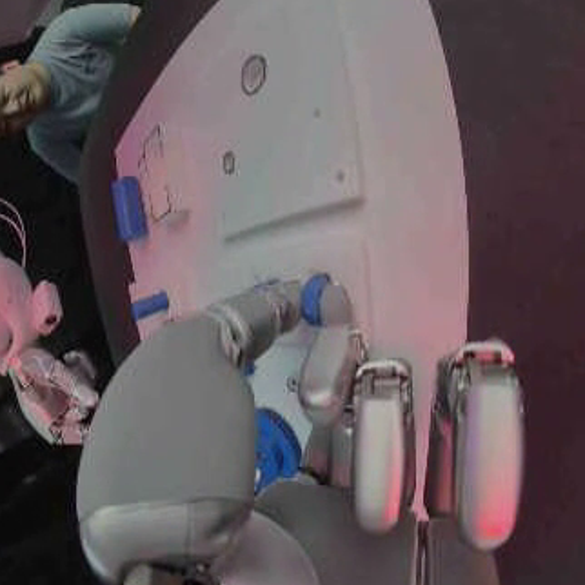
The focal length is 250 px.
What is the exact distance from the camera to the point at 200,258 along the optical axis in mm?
198

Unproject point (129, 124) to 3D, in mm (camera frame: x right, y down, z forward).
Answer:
(-197, -175, 247)

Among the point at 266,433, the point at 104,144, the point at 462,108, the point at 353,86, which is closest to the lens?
the point at 462,108

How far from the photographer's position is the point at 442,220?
0.105 m

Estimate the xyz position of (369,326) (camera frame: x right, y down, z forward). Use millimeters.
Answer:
(42, 14, 131)

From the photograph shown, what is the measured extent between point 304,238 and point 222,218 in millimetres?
65

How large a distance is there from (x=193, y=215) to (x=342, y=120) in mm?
133

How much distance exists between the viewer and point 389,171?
11.5cm

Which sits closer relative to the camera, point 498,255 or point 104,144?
point 498,255

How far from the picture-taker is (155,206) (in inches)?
7.89

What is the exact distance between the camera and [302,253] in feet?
0.481

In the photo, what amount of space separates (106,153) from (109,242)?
11.5cm

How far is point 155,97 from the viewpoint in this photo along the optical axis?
0.206m

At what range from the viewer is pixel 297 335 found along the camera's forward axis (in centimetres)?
15.6

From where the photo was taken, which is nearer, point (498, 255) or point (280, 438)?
point (498, 255)

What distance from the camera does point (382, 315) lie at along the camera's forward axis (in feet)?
0.417

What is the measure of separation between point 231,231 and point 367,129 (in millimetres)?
102

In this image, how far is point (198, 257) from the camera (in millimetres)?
199

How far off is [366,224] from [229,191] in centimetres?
9.4

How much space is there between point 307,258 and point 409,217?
0.060 metres

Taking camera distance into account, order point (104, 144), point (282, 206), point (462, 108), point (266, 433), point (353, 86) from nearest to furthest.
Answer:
point (462, 108) < point (353, 86) < point (282, 206) < point (266, 433) < point (104, 144)

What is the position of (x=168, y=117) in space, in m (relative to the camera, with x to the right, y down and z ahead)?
(-0.113, -0.135, 0.197)

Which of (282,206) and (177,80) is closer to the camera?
(282,206)
